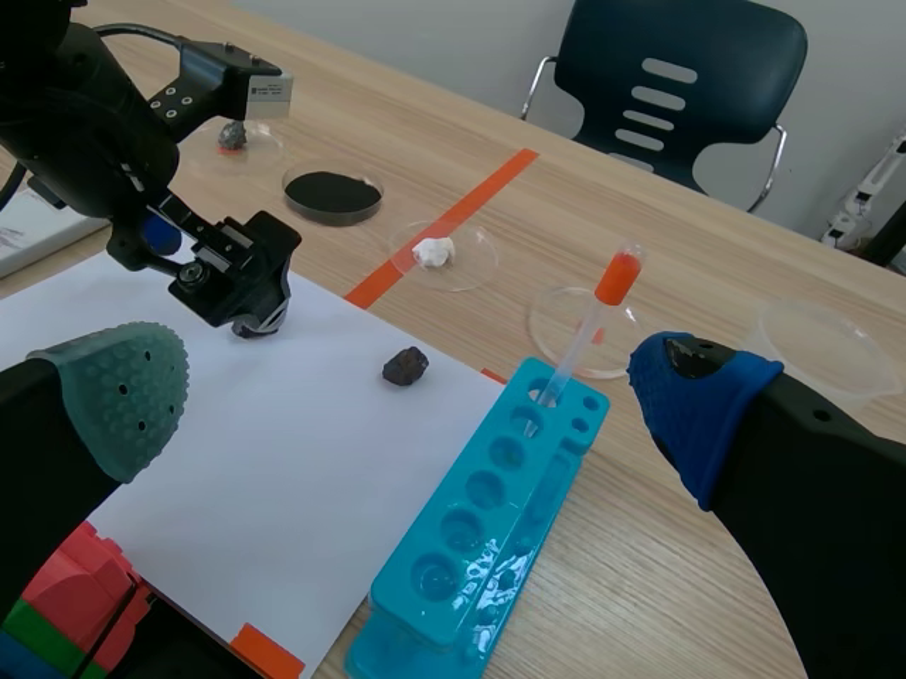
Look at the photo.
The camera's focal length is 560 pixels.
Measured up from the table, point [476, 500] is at seven centimetres.
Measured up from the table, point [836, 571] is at twenty-two centimetres.
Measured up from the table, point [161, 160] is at fourteen centimetres.
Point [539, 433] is seven centimetres above the table.
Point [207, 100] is fifteen centimetres above the table.
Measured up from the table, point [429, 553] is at seven centimetres.
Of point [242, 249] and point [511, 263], point [242, 249] is higher.
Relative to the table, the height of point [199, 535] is zero centimetres.
